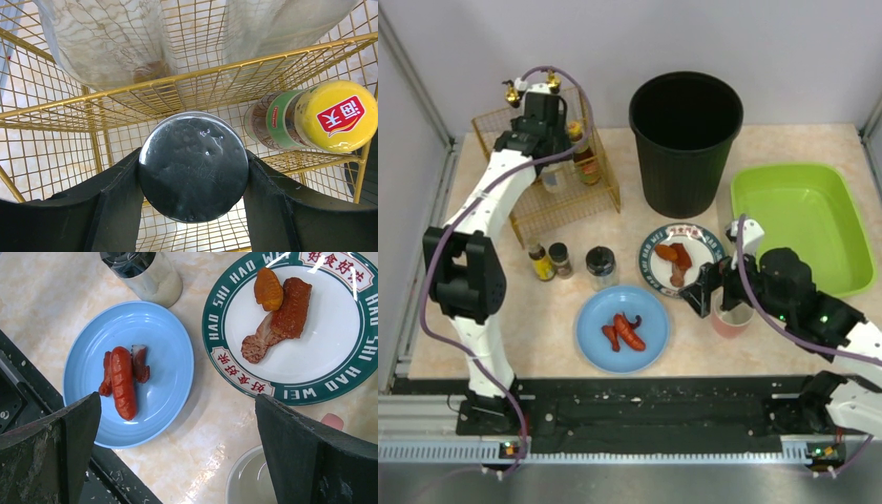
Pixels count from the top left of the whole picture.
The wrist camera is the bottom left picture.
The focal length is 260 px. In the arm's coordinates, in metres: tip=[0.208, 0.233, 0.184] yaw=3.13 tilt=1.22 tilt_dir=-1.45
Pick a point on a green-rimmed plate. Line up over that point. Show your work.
Green-rimmed plate: pixel (320, 350)
Spot straight below the gripper: (229, 426)
Gap right in the picture: about 0.107 m
Gap up in the picture: about 0.076 m
Picture right, in the arm's axes = (cos(yaw), sin(yaw)) = (cos(3.13), sin(3.13)) = (-1.000, 0.012)
Picture up, in the arm's axes = (-sin(yaw), cos(yaw)) = (-0.012, -1.000)
Move = gap right * picture right + gap up * picture up = 0.107 * (-1.000, 0.012) + 0.076 * (-0.012, -1.000) = (-0.108, -0.075) m
Target = tip + move = (0.208, 0.233) + (-0.108, -0.075) = (0.100, 0.158) m
Distance to move = sqrt((-0.108)^2 + (-0.075)^2) = 0.131 m
Already lined up (within 0.02 m)? 0.131 >= 0.02, so no
